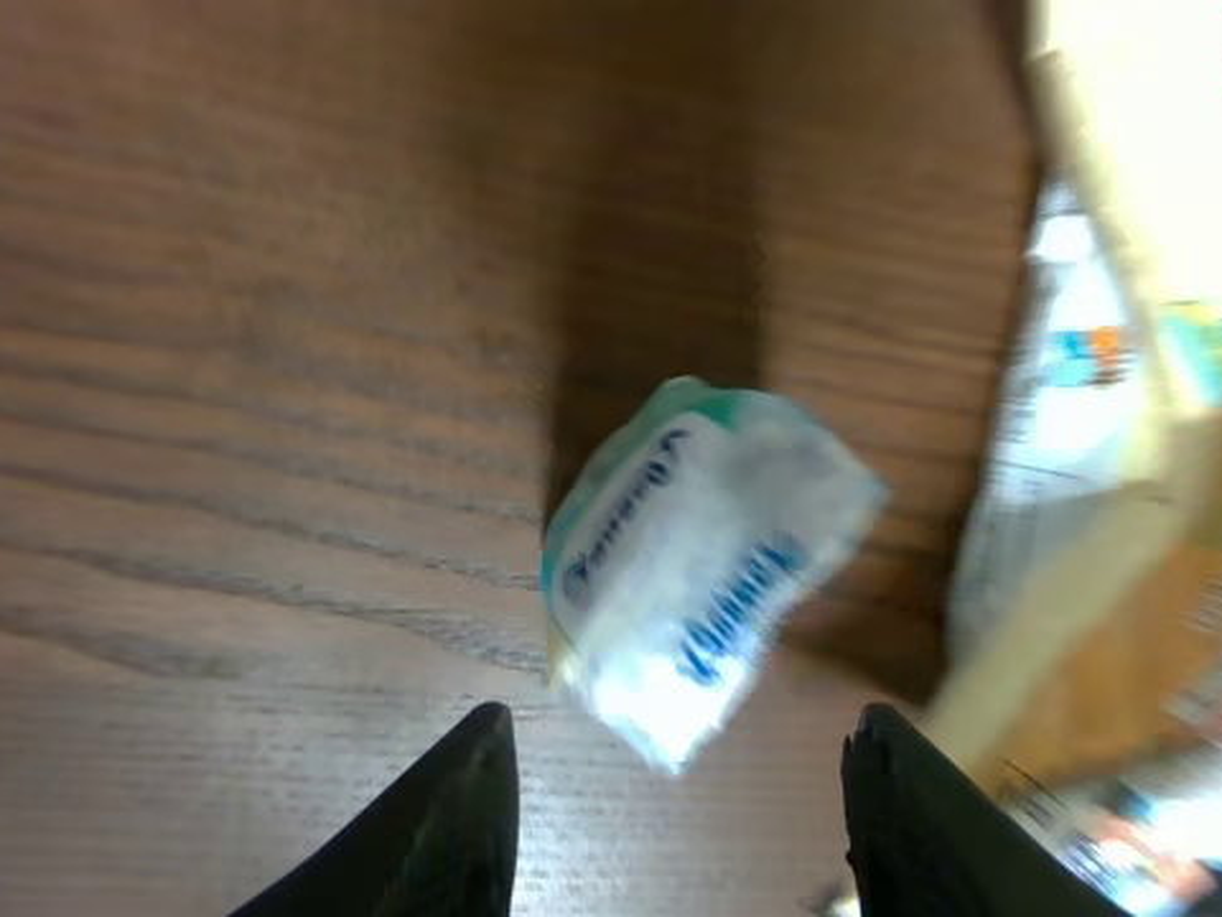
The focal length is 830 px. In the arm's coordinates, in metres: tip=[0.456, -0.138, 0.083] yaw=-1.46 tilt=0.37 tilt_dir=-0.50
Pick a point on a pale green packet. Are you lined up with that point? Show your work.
Pale green packet: at (716, 510)
Spot straight below the gripper: (629, 661)
Error right in the image: about 0.012 m
Error up in the image: about 0.022 m
Image right, in the arm's axes = (cos(yaw), sin(yaw)) = (cos(-1.46), sin(-1.46)) = (0.111, -0.994)
Image up, in the arm's axes = (-sin(yaw), cos(yaw)) = (0.994, 0.111)
Move = error right * image right + error up * image up = 0.012 * (0.111, -0.994) + 0.022 * (0.994, 0.111) = (0.023, -0.009) m
Target = tip + move = (0.456, -0.138) + (0.023, -0.009) = (0.479, -0.147) m
Length of the move = sqrt(0.023^2 + (-0.009)^2) = 0.025 m
Lined up (within 0.02 m)? 0.025 >= 0.02, so no
